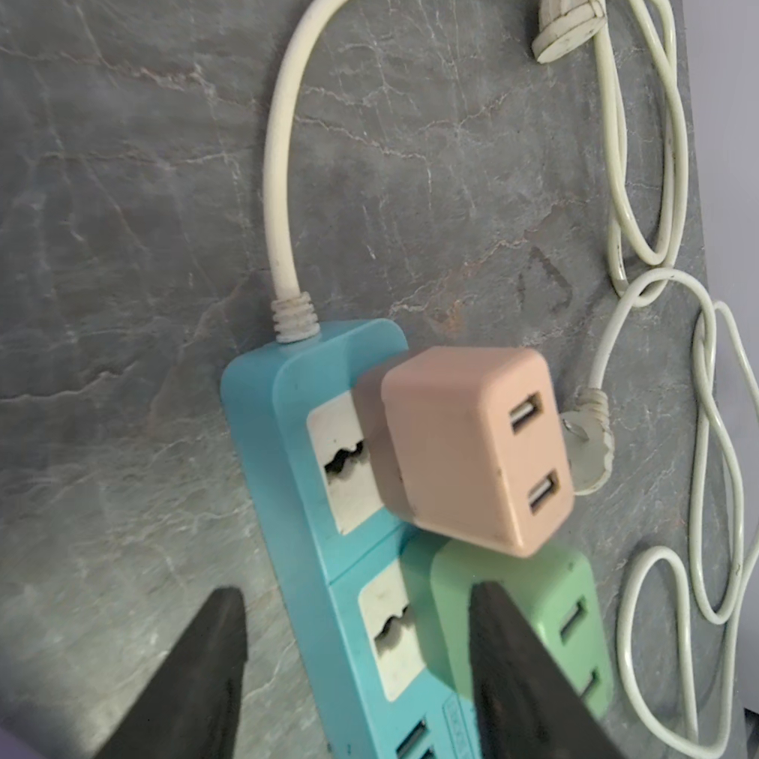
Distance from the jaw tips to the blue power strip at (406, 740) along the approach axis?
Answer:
22 millimetres
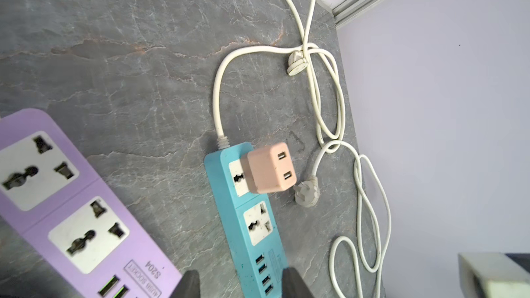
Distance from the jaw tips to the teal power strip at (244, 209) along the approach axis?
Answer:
119 millimetres
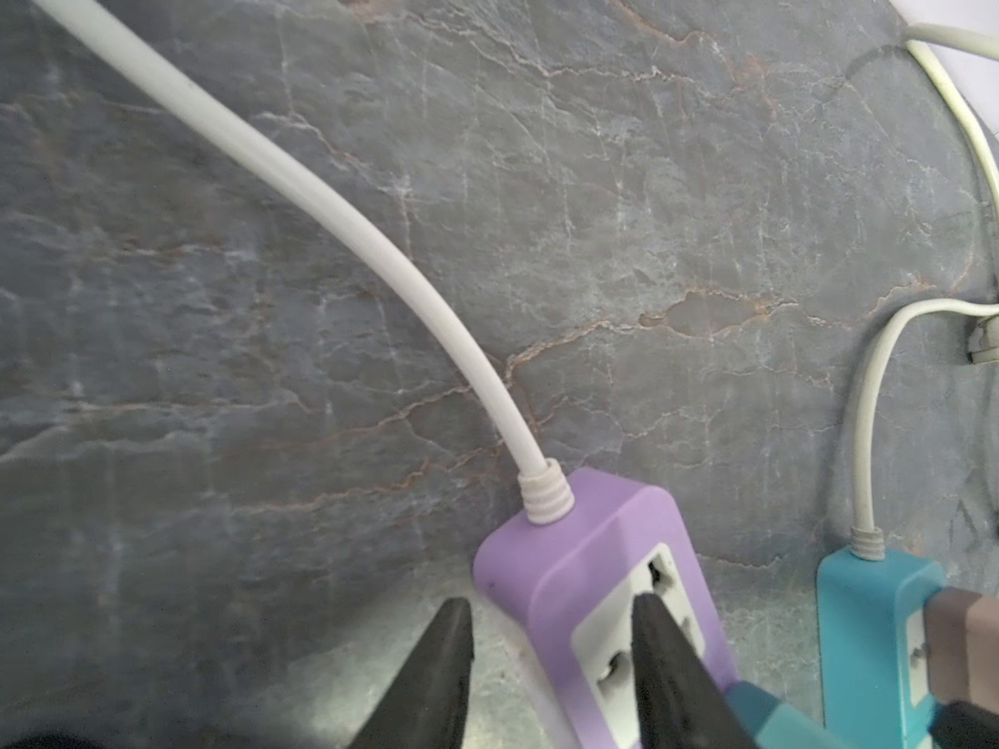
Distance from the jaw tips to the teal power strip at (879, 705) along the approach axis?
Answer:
39 millimetres
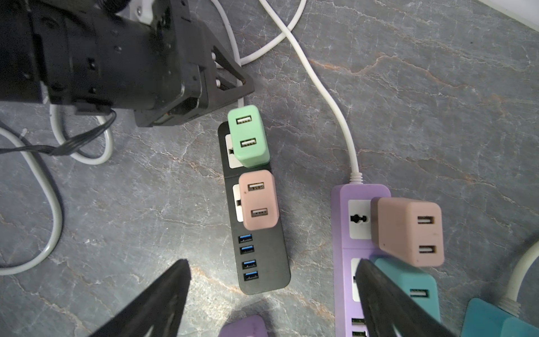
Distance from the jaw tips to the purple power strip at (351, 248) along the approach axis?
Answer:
61 millimetres
